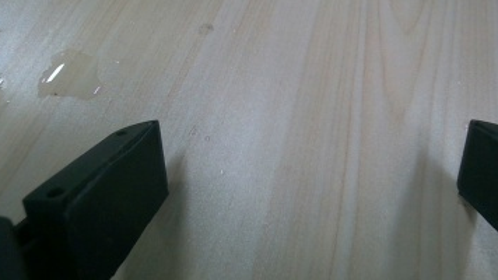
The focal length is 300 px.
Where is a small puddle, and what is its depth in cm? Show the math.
Pixel: (72, 74)
Edges: (43, 71), (97, 75)
Apparent span = sqrt((97 - 43)^2 + (75 - 71)^2) = 54 px
Actual span ≈ 2.1 cm
Depth = focal length * actual span / apparent span = 300 * 2.1 / 54 = 11.7 cm
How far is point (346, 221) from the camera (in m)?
0.09
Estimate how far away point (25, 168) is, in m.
0.10
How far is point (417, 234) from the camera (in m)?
0.09
